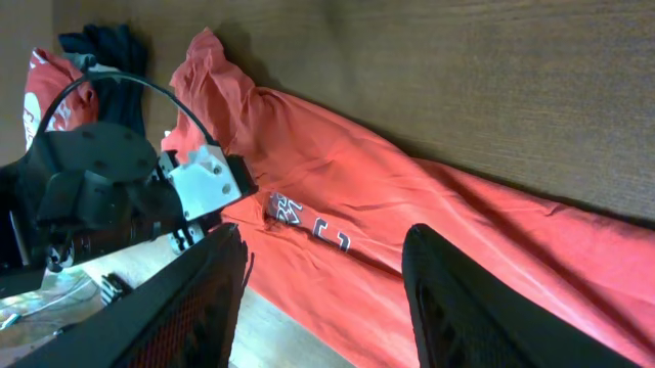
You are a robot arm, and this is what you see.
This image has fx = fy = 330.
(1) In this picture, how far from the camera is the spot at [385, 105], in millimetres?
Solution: 322 millimetres
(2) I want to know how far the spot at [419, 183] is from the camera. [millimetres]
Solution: 301 millimetres
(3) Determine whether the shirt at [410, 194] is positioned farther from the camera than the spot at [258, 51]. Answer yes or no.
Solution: no
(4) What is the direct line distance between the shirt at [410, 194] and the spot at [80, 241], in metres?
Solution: 0.273 metres
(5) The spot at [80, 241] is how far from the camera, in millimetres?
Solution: 249 millimetres
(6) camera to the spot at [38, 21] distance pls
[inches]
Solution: 35.2 inches
